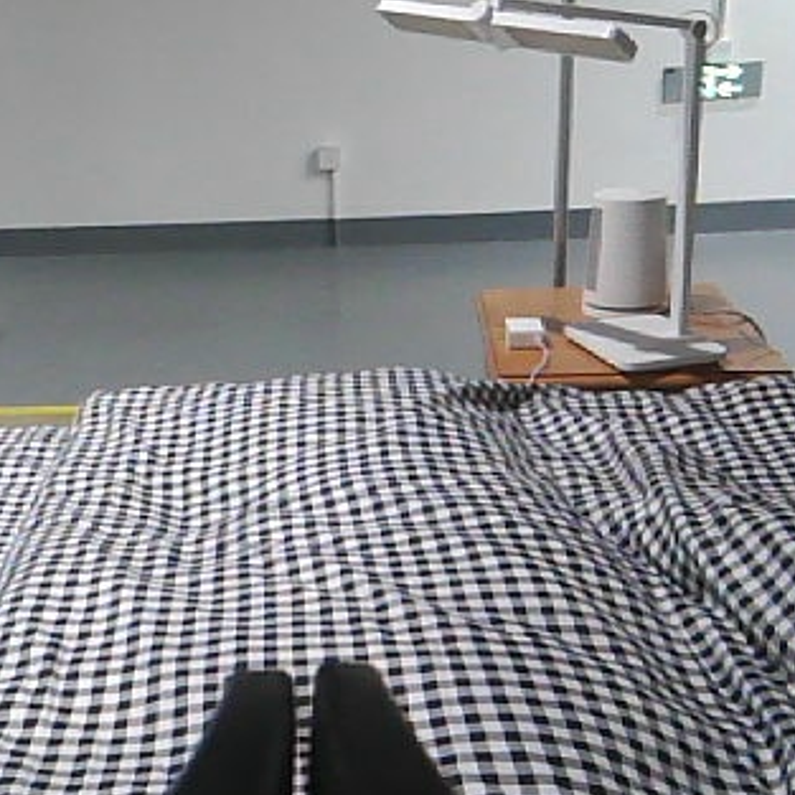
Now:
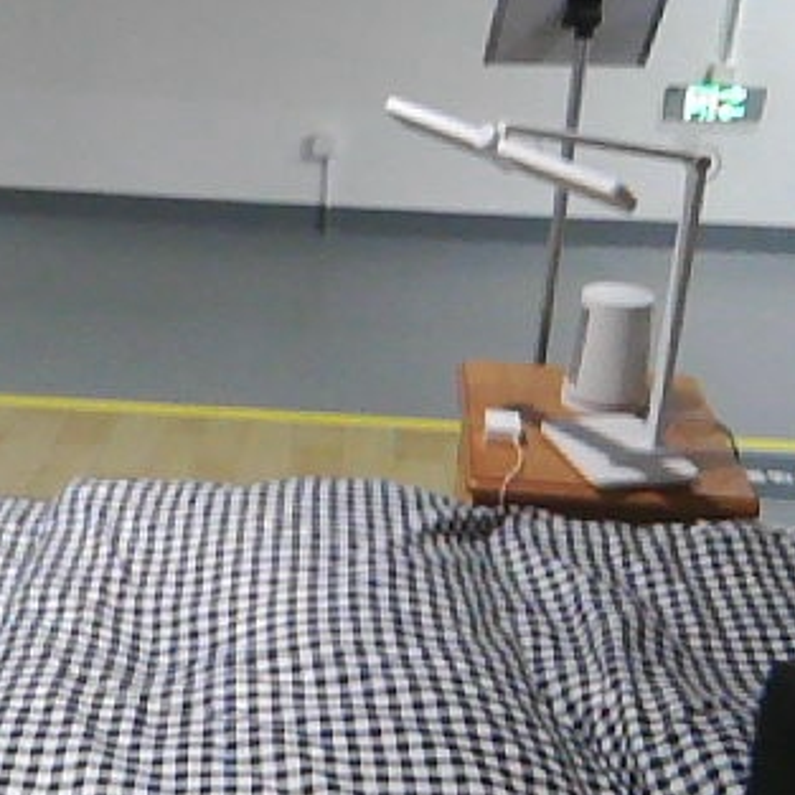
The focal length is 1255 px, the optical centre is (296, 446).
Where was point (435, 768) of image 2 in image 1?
[478, 560]
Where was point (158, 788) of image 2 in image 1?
[196, 600]
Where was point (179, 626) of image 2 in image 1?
[208, 491]
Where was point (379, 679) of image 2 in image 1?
[415, 501]
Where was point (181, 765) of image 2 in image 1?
[218, 583]
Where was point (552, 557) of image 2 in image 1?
[584, 416]
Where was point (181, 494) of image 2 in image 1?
[204, 391]
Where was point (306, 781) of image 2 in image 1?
[346, 580]
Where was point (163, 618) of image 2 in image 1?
[192, 487]
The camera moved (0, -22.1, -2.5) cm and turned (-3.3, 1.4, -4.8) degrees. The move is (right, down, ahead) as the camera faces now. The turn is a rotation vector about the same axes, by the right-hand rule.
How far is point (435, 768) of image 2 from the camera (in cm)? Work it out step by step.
Same point in image 1: (478, 560)
Lens distortion: small
With the camera's turn undone = (478, 560) rotated by (3.3, -1.4, 4.8) degrees = (439, 501)
Shift in y = 501 - 768 = -267 px
Pixels from centre = 501 - 446 = 55 px
Depth = (focal length × move down - pixels from centre × move ahead) / shift = (1255 × (-22.1) - 55 × (-2.5)) / (-267) = (-27735.5 - (-137.5)) / (-267) = -27598 / (-267) = 103.4 cm
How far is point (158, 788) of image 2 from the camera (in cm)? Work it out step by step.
Same point in image 1: (196, 600)
Lens distortion: small
With the camera's turn undone = (196, 600) rotated by (3.3, -1.4, 4.8) degrees = (156, 517)
Shift in y = 517 - 788 = -271 px
Pixels from centre = 517 - 446 = 71 px
Depth = (focal length × move down - pixels from centre × move ahead) / shift = (1255 × (-22.1) - 71 × (-2.5)) / (-271) = (-27735.5 - (-177.5)) / (-271) = -27558 / (-271) = 101.7 cm
